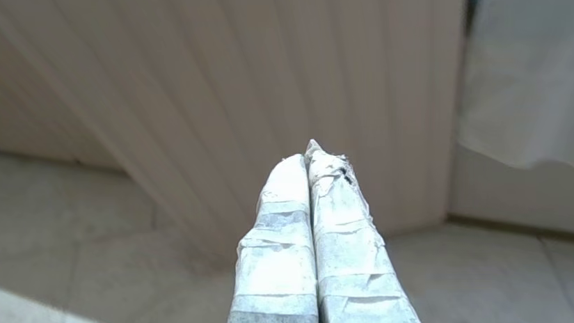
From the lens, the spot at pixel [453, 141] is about 632 mm away.
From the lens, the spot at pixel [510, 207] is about 729 mm away.
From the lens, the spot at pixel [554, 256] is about 762 mm away.
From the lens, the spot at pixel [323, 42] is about 533 mm away.
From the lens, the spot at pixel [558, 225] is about 735 mm away.
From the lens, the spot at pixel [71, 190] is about 1141 mm away.
